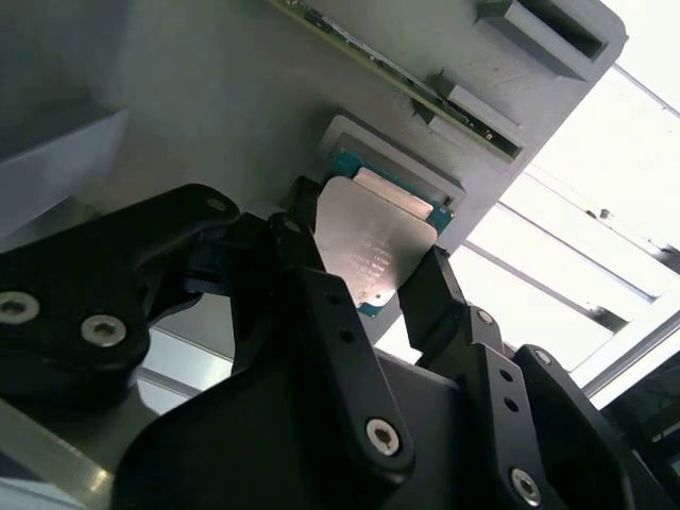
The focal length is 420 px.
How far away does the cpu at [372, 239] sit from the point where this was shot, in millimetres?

That's 141 mm.

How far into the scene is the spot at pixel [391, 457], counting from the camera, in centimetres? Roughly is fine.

Roughly 6 cm.

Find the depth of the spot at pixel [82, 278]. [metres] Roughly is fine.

Roughly 0.07 m.

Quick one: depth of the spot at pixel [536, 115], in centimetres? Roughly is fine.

It's about 15 cm away.

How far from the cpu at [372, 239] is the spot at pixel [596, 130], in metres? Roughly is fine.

Around 0.10 m.

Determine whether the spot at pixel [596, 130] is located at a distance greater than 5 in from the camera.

yes

